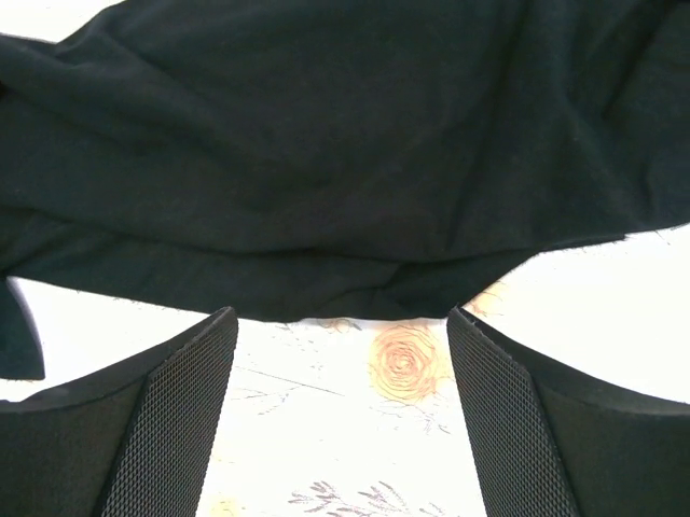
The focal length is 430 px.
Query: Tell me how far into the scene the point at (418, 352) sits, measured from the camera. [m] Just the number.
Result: 0.221
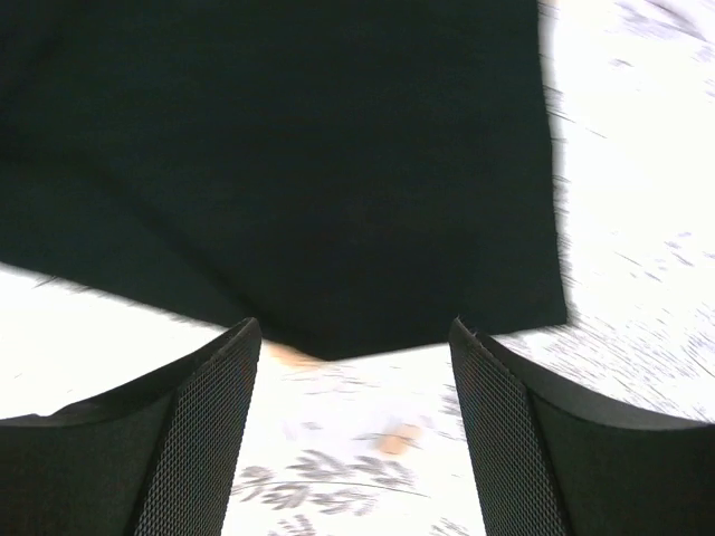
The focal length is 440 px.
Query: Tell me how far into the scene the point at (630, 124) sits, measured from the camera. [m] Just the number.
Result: 0.202
